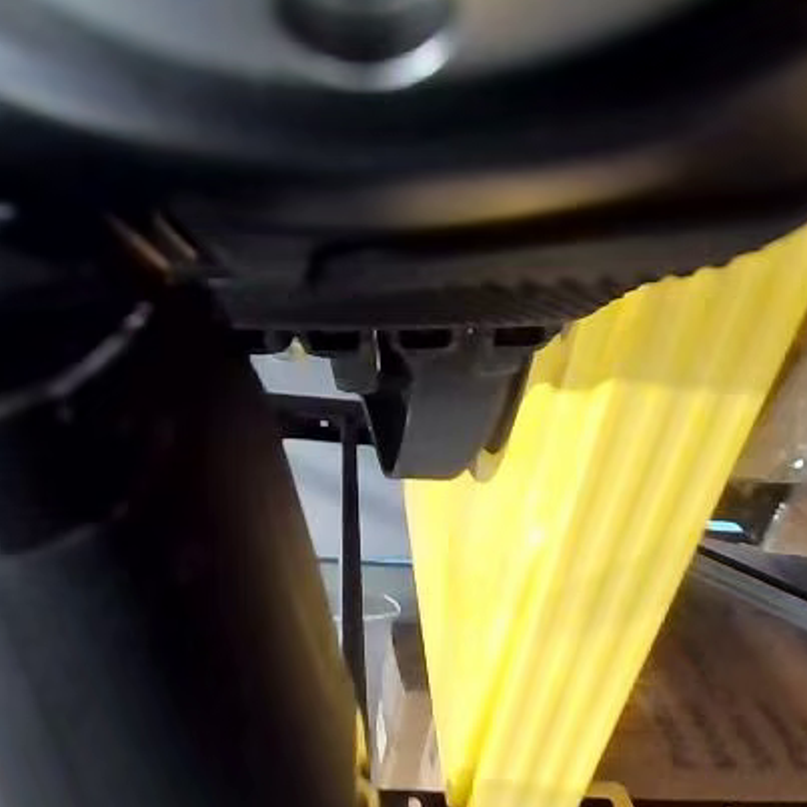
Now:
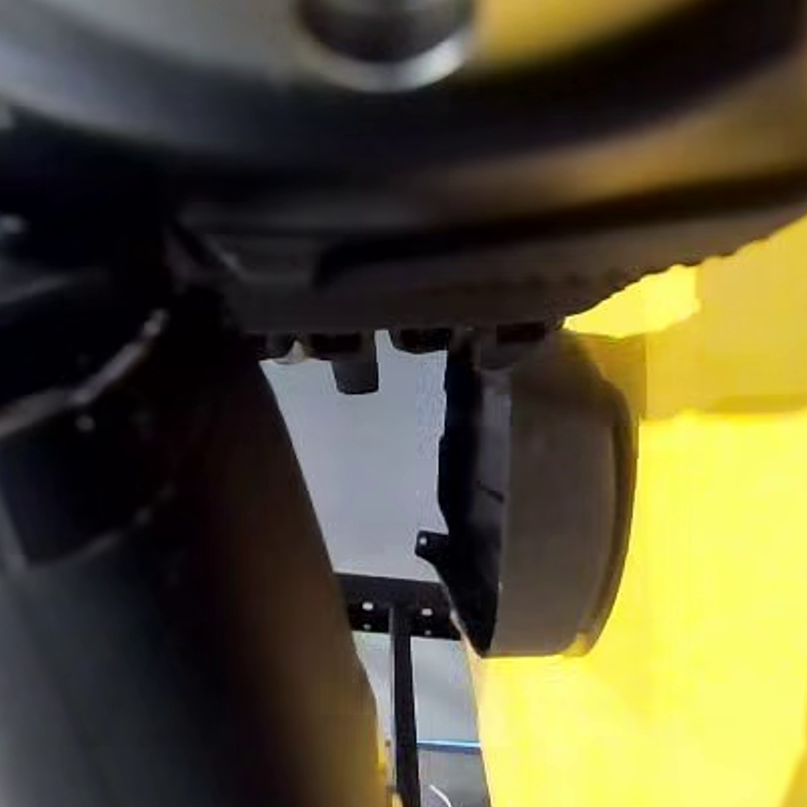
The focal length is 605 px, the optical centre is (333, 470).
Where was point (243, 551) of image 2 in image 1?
on the gripper
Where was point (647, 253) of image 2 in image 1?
on the gripper
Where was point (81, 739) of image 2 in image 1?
on the gripper
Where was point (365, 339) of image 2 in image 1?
on the gripper
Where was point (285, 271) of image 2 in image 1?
on the gripper
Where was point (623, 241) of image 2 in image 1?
on the gripper
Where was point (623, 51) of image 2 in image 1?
on the gripper
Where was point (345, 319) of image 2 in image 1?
on the gripper
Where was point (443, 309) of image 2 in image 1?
on the gripper
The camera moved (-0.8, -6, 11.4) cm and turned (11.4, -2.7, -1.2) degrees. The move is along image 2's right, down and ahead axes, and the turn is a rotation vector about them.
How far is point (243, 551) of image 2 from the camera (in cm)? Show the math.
Same point in image 1: it moves with the camera, so can't triangulate
Depth by eye ≈ 5.8 cm
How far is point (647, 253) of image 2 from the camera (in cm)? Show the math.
Same point in image 1: it moves with the camera, so can't triangulate
Depth by eye ≈ 6.5 cm
